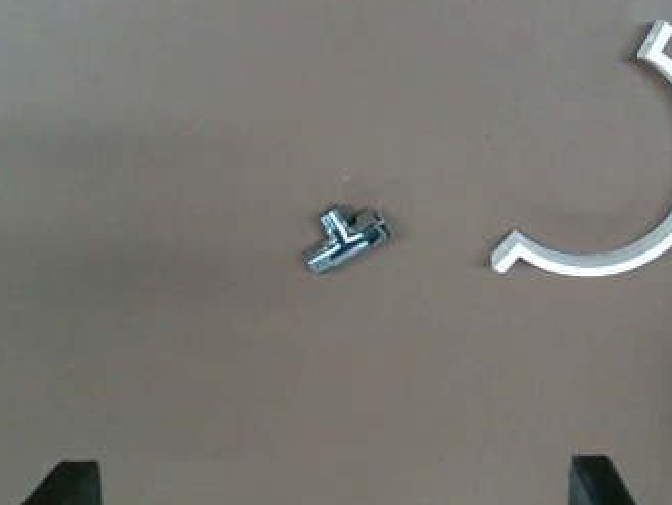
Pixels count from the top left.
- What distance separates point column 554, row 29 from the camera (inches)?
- The depth is 19.7 inches.
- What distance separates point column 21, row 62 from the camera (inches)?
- The depth is 21.4 inches.
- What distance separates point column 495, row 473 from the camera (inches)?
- The depth is 23.3 inches.
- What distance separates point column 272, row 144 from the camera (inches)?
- The depth is 21.3 inches.
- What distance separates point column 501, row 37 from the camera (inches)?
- The depth is 19.9 inches.
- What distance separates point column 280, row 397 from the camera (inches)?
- The depth is 23.3 inches.
